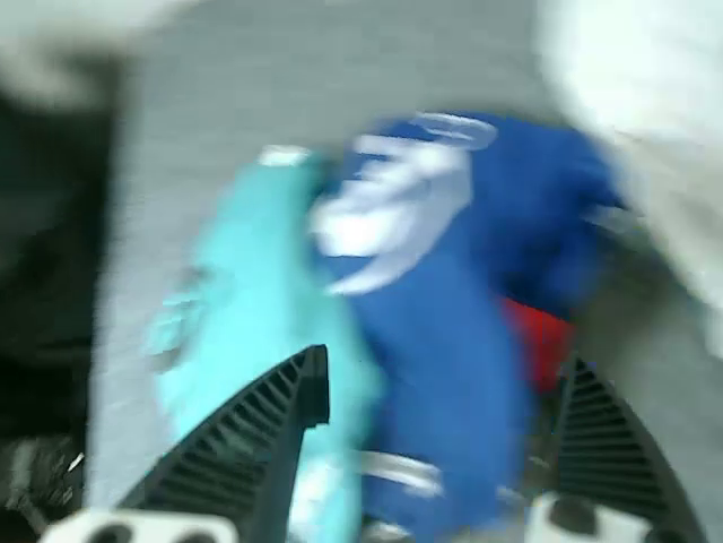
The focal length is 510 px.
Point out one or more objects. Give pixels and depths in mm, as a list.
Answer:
- red shirt (541, 341): 237 mm
- blue shirt (451, 294): 212 mm
- teal shirt (243, 310): 269 mm

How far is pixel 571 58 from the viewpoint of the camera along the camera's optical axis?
27.8 cm

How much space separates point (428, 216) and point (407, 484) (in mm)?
113

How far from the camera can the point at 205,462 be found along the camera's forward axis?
9.0 centimetres

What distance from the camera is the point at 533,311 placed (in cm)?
23.7

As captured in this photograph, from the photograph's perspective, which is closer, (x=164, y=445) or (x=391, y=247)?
(x=391, y=247)

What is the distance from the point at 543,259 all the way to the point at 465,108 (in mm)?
109

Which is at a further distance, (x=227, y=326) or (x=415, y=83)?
(x=415, y=83)

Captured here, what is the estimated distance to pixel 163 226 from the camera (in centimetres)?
40.0

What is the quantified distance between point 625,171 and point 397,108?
0.457ft

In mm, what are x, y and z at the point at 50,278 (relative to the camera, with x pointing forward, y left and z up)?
(482, 291, -6)

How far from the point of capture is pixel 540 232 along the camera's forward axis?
9.46 inches

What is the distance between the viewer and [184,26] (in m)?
0.435

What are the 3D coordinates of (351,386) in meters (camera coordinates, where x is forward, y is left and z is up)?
(0.212, 0.003, -0.047)

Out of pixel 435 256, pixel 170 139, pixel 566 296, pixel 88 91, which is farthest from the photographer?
pixel 88 91

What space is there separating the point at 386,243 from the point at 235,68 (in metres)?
0.246

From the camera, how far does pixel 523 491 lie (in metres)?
0.230

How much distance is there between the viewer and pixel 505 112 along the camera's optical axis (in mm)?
289
